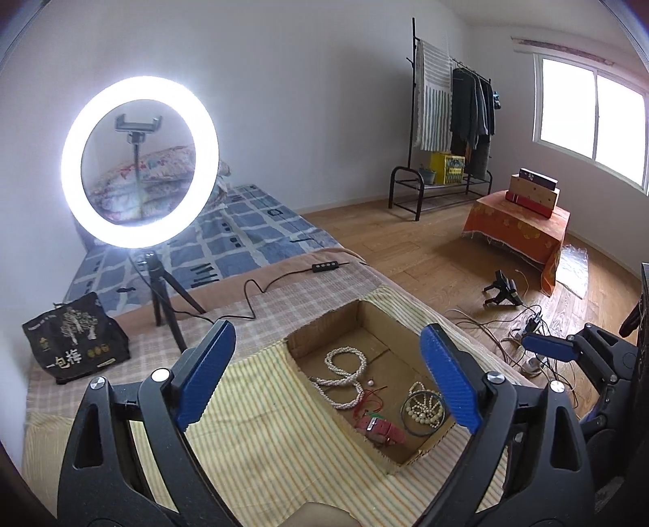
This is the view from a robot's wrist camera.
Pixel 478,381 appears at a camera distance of 7 centimetres.
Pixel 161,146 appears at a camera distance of 115 centimetres.
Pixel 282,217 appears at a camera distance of 104 centimetres.
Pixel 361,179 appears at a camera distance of 207 centimetres.
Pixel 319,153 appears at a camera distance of 176 centimetres.
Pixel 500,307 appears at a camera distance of 95 centimetres.
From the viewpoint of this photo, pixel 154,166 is 82 centimetres away.
